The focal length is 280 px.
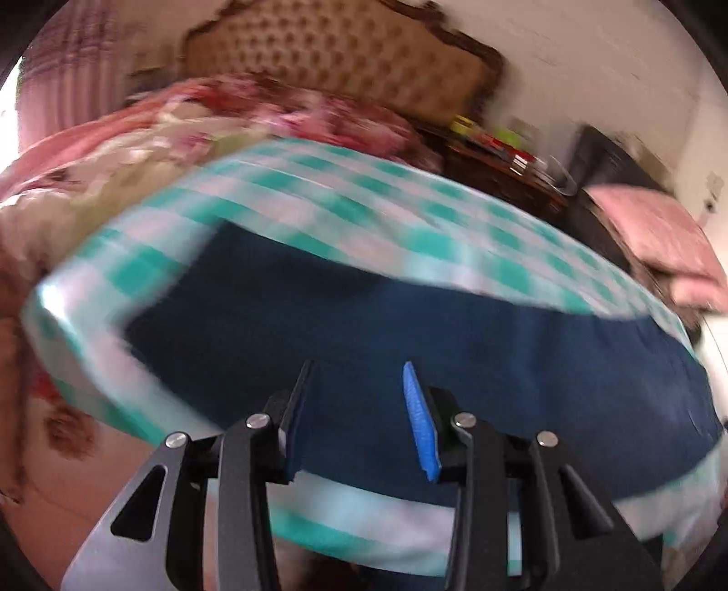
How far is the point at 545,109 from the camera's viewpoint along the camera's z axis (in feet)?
3.302

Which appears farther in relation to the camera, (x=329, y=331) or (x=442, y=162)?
(x=442, y=162)

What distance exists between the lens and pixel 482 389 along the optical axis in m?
0.193

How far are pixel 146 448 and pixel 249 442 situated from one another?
12.1 cm

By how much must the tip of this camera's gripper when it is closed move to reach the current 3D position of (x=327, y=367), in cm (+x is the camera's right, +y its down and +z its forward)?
(-2.5, 1.1, 5.7)

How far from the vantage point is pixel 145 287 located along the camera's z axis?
0.184 meters

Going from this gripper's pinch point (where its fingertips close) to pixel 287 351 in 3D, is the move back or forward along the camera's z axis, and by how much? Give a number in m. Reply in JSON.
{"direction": "forward", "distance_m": 0.057}

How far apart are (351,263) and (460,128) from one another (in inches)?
49.38

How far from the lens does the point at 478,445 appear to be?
2.51 inches

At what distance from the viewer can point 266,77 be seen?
1.193 metres

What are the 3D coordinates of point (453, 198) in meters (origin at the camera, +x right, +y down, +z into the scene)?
(0.163, -0.185, 0.474)

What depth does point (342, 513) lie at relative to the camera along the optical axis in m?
0.123

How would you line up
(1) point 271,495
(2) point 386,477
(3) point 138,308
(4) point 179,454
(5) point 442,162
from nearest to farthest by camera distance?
(4) point 179,454 → (1) point 271,495 → (2) point 386,477 → (3) point 138,308 → (5) point 442,162

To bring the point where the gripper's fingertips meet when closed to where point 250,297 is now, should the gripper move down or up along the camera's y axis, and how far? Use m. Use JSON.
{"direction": "up", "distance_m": 0.037}

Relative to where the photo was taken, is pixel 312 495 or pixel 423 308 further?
pixel 423 308

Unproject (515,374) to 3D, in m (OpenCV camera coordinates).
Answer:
(0.126, 0.063, 0.206)

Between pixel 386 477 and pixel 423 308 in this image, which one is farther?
pixel 423 308

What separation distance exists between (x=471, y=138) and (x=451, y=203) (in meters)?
0.957

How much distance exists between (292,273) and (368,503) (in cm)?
18.9

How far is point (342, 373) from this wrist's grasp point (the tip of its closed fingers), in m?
0.060

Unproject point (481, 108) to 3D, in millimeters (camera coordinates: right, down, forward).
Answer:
(591, -963, 1092)

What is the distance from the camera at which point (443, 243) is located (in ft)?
1.125

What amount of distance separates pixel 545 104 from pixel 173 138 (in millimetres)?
1643

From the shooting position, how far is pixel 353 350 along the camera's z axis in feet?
0.660

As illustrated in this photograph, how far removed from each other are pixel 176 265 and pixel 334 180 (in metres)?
0.273

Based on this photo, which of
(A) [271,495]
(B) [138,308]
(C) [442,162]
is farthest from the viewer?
(C) [442,162]

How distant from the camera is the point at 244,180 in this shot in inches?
13.64
